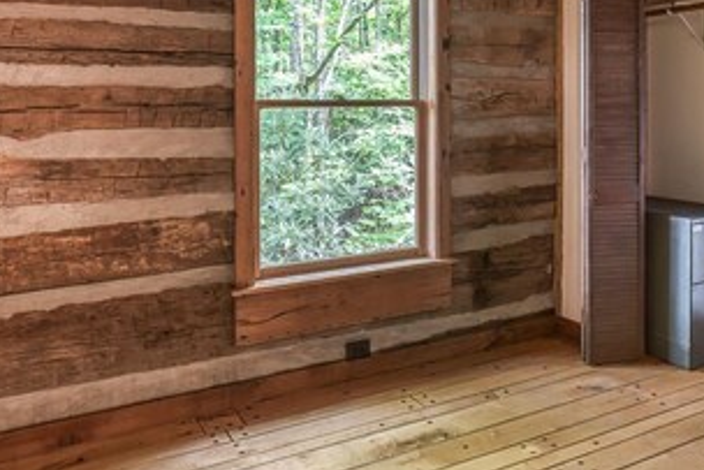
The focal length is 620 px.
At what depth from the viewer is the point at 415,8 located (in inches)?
129

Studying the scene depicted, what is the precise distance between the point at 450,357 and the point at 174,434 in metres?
1.56

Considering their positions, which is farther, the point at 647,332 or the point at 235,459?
the point at 647,332

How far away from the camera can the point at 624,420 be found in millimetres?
2987

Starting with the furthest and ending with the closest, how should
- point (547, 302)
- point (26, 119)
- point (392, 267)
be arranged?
point (547, 302)
point (392, 267)
point (26, 119)

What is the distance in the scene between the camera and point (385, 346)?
3.43 meters

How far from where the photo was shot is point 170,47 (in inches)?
102

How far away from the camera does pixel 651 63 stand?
404 centimetres

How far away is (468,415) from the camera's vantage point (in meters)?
3.01

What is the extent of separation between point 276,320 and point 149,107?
1.16m

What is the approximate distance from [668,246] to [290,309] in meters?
2.11

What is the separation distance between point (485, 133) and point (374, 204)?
79cm

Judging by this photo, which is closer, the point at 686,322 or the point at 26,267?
the point at 26,267

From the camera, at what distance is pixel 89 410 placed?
2.70 metres

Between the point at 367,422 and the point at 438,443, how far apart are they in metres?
0.34

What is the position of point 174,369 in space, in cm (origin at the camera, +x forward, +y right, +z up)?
(286, -80, -58)

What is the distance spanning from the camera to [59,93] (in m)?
2.41

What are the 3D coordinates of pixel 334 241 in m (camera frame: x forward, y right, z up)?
(3.27, -0.10, -0.02)

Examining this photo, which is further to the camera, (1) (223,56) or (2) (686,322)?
(2) (686,322)

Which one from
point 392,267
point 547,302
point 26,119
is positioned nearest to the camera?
point 26,119

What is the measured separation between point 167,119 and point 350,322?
54.0 inches

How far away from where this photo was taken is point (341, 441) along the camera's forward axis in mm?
2791

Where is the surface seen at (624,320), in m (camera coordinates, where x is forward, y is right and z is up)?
(3.62, 1.49, -0.44)
